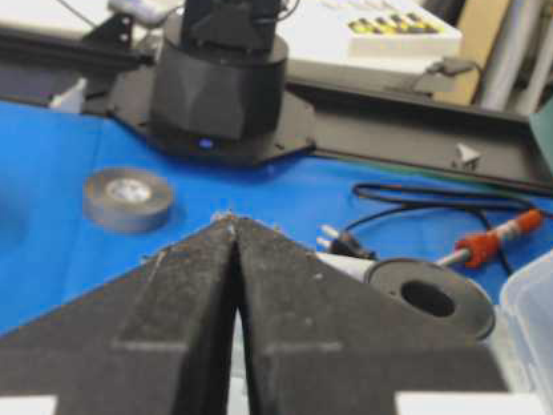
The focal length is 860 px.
Q1. Report the point-to-point distance between point x=15, y=128 and point x=331, y=125.
A) 317mm
B) 145mm
C) 67mm
D) 31mm
A1. A

Q2. Report the point-to-point distance between point x=338, y=210 and point x=372, y=335.
A) 650mm
B) 1248mm
A2. A

Q3. Report the point-to-point distance between point x=17, y=188 and point x=386, y=180.
A) 701mm
B) 1496mm
C) 154mm
D) 329mm
A3. D

Q4. Distance of point x=338, y=210 from the lens?
A) 743mm
B) 3586mm
C) 338mm
D) 1632mm
A4. A

